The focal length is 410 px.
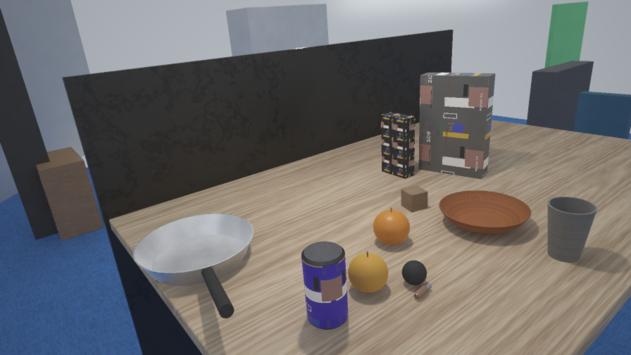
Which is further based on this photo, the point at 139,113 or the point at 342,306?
the point at 139,113

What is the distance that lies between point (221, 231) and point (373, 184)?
454mm

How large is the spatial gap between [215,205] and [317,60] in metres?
0.598

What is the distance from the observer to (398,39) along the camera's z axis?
61.85 inches

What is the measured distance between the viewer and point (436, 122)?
116.1cm

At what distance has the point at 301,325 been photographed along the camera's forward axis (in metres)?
0.643

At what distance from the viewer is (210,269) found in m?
0.729

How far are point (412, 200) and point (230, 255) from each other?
0.436 meters

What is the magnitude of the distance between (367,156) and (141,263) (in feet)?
2.708

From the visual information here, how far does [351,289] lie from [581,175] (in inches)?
31.18

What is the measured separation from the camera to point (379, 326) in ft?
2.062

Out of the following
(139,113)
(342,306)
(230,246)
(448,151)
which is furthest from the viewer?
(448,151)

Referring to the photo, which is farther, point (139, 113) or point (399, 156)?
point (399, 156)

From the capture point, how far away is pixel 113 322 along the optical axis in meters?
2.081

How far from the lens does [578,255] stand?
74.0 cm

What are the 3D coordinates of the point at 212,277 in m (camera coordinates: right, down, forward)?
(-0.174, 0.168, 0.690)

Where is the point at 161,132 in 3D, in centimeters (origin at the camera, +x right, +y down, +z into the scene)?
(-41.4, -12.0, 109.9)

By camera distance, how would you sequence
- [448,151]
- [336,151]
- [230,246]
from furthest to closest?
1. [336,151]
2. [448,151]
3. [230,246]

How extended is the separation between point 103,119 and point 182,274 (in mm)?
503

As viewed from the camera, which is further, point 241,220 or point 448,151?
point 448,151

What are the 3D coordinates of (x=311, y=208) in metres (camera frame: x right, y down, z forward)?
(-0.010, 0.080, 1.039)

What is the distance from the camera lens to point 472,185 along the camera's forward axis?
1.101 metres

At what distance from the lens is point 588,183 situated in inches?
41.72
